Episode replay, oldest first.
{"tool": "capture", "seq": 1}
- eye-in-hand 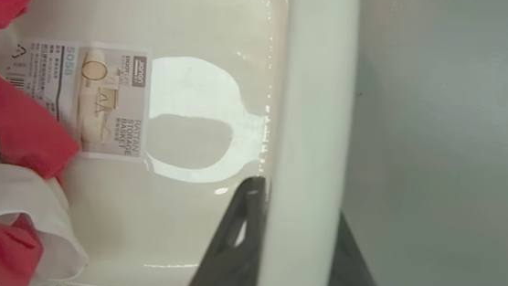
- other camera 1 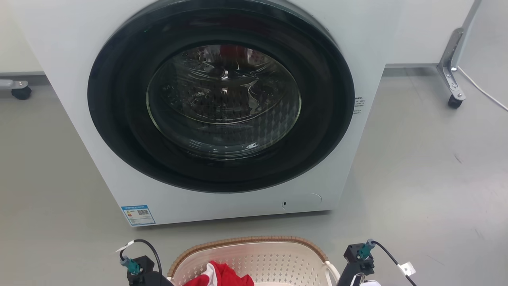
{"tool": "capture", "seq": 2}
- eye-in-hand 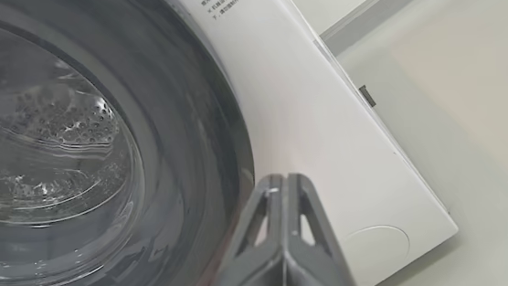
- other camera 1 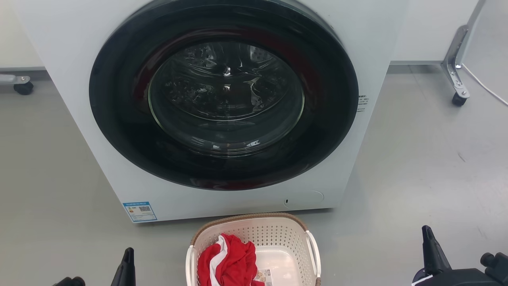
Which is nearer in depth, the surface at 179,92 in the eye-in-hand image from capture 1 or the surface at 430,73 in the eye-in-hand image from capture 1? the surface at 179,92 in the eye-in-hand image from capture 1
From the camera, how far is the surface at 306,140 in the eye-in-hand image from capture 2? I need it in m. 0.434 metres
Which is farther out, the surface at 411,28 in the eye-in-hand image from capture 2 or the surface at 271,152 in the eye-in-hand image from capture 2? the surface at 411,28 in the eye-in-hand image from capture 2
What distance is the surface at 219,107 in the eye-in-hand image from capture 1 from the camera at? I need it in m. 0.227 metres
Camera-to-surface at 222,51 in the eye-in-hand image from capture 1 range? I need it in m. 0.222 metres
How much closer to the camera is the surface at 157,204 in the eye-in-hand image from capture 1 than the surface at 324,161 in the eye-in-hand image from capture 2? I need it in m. 0.218 metres
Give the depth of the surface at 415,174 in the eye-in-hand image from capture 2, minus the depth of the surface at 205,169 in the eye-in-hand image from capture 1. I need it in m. 0.248 metres
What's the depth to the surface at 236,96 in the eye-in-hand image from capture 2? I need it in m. 0.399 metres
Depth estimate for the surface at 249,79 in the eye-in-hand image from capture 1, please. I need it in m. 0.223 metres
